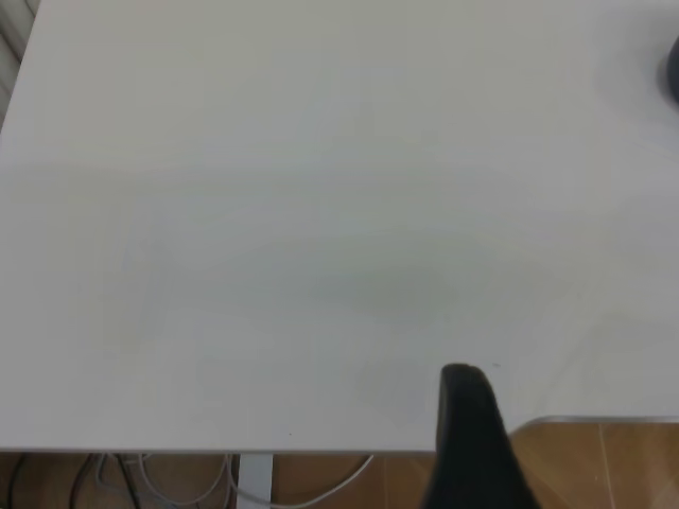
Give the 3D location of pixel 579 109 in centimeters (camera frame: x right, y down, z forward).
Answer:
(20.5, -13.5, 57.6)

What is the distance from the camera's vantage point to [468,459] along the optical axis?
9.3cm

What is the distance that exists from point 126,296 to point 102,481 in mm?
998

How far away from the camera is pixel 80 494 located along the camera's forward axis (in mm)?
1336

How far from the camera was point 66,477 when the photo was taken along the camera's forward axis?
1.353 meters

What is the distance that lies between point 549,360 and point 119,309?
32.4 cm

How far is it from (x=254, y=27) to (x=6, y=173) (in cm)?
26.0

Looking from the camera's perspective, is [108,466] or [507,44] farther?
[108,466]

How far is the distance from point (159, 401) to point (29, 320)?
12.5 centimetres

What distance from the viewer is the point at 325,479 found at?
1305mm

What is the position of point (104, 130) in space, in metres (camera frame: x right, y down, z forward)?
(-0.213, -0.116, 0.577)

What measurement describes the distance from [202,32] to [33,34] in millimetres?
163

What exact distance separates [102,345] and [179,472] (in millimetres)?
951

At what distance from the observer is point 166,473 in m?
1.349

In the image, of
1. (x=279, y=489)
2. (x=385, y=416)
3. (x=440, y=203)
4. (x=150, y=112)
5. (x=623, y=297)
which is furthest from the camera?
(x=279, y=489)

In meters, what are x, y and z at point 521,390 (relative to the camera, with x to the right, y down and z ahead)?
(0.124, 0.091, 0.463)

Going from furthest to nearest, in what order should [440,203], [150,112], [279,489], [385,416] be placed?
[279,489] → [150,112] → [440,203] → [385,416]

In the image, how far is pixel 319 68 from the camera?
60.4 cm

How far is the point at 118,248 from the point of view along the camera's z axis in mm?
525

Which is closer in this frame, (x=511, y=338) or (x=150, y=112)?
(x=511, y=338)

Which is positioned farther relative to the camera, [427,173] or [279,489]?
[279,489]

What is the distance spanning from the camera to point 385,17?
0.630 meters

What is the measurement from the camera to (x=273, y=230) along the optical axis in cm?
53.0
